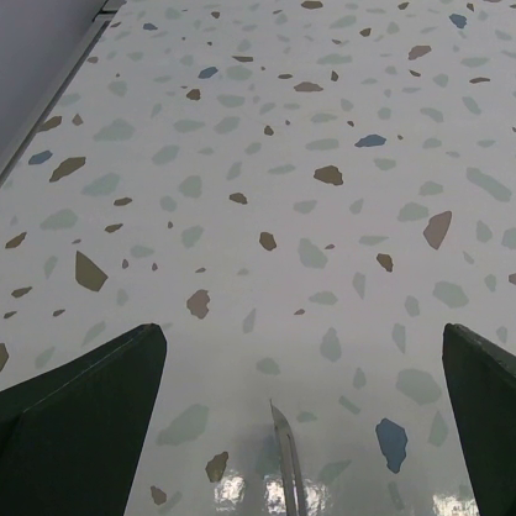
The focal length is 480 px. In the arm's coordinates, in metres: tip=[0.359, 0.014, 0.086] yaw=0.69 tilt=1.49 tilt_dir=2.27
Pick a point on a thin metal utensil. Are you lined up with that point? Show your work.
Thin metal utensil: pixel (289, 461)
Where the gripper would land if lowered straight down: (325, 419)
Error right in the picture: about -0.015 m
Error up in the picture: about -0.017 m
Picture right, in the arm's axes = (cos(yaw), sin(yaw)) = (cos(0.69), sin(0.69)) = (0.771, 0.637)
Picture up, in the arm's axes = (-sin(yaw), cos(yaw)) = (-0.637, 0.771)
Move = error right * picture right + error up * picture up = -0.015 * (0.771, 0.637) + (-0.017) * (-0.637, 0.771) = (-0.001, -0.023) m
Target = tip + move = (0.359, 0.014) + (-0.001, -0.023) = (0.358, -0.009) m
Length of the move = sqrt((-0.001)^2 + (-0.023)^2) = 0.023 m
Lined up (within 0.02 m)? 0.023 >= 0.02, so no
